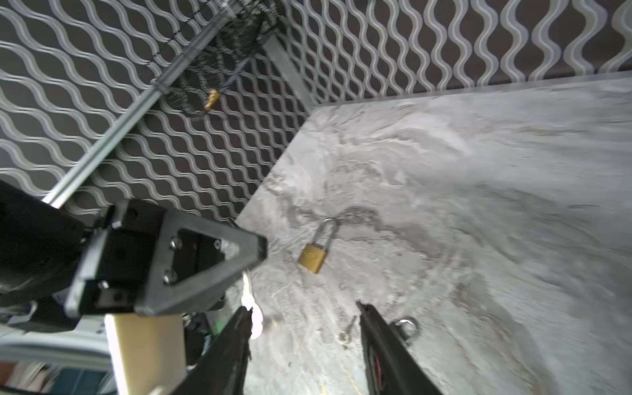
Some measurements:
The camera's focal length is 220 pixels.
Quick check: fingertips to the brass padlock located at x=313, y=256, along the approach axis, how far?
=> Estimated 0.290 metres.
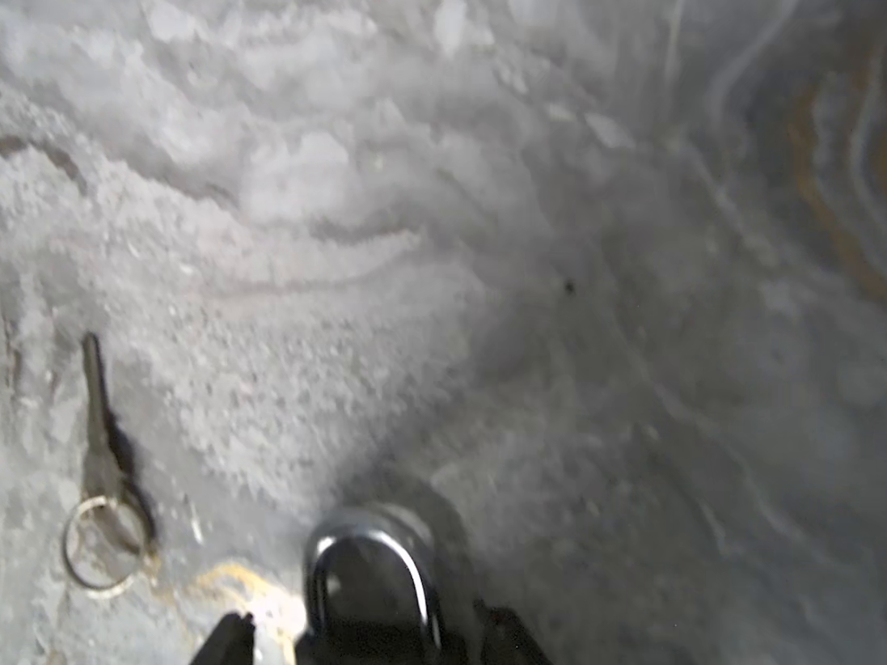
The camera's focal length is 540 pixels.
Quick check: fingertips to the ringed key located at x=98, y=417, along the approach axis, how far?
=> Estimated 0.046 metres.
